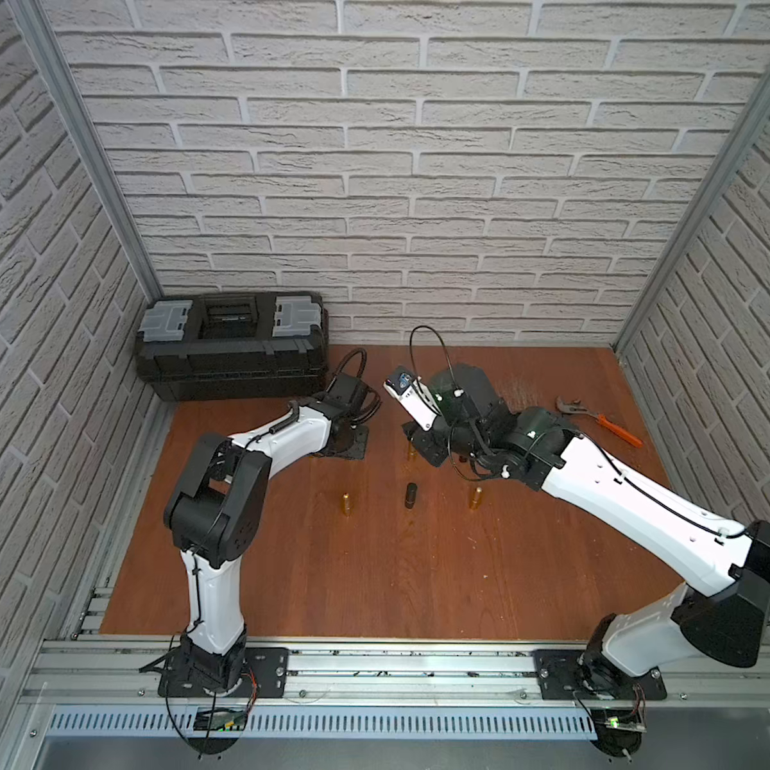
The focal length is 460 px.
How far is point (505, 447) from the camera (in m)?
0.517
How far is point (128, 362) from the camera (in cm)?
103.6
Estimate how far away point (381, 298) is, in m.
1.163
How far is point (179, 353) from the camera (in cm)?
97.7
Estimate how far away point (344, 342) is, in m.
1.258
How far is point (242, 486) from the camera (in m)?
0.518
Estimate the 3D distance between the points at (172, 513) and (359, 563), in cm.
44.2
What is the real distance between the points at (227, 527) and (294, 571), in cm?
39.7
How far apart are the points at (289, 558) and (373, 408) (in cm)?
32.6
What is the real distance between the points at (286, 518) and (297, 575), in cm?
11.8
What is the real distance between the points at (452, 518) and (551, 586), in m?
0.213
